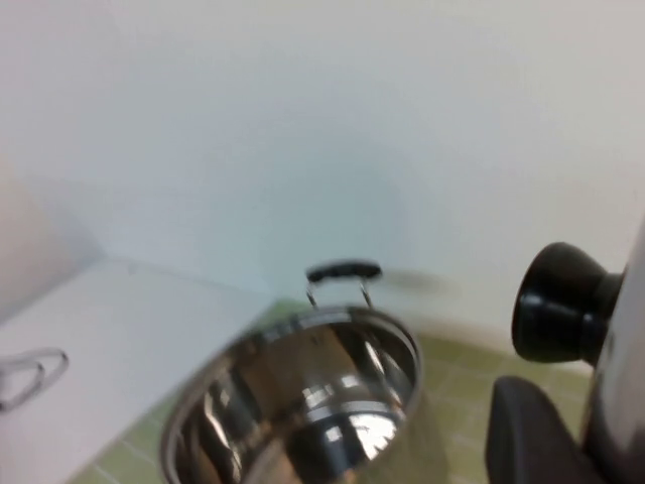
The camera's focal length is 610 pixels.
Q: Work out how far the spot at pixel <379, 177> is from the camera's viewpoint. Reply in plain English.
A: The spot at pixel <379, 177> is at a depth of 636 millimeters.
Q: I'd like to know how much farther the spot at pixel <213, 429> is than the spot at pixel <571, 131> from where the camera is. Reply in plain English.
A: The spot at pixel <213, 429> is farther from the camera than the spot at pixel <571, 131> by 101 millimeters.
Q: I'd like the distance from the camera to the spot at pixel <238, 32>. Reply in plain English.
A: The camera sees the spot at pixel <238, 32> at a depth of 637 millimeters.
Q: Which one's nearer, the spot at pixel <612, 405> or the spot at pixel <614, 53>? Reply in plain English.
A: In this photo, of the spot at pixel <612, 405> and the spot at pixel <614, 53>, the one closer to the camera is the spot at pixel <612, 405>.
